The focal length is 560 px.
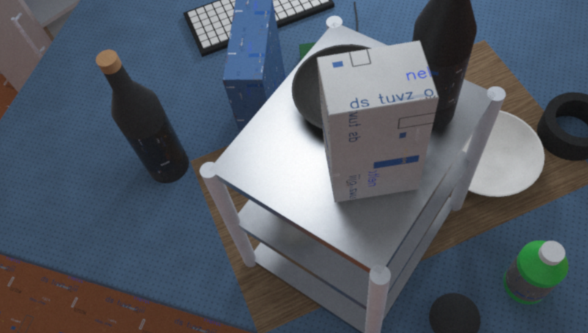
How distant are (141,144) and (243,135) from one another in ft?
0.950

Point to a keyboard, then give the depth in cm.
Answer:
[219, 15], 118.2 cm

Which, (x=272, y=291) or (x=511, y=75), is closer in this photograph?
(x=272, y=291)

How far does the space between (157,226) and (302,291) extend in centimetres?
28.4

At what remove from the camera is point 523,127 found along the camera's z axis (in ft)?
3.139

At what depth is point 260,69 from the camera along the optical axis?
82.6cm

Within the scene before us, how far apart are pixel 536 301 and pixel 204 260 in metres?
0.524

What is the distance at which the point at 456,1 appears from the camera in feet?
1.626

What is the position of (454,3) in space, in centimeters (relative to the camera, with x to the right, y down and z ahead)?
(14.4, -14.6, 49.7)

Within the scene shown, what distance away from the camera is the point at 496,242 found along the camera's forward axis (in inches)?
35.35

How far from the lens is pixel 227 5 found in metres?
1.194

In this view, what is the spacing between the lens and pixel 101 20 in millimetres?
1230

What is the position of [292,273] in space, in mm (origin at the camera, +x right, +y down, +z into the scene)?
(-2, 170, 886)

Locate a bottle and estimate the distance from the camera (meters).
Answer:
(144, 122), 0.849 meters

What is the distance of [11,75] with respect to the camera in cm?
199.3

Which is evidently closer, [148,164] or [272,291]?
[272,291]

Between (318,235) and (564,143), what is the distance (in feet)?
1.796

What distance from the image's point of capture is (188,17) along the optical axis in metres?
1.191

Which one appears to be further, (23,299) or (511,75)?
(23,299)

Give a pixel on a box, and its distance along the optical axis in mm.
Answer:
[376, 119], 483 mm
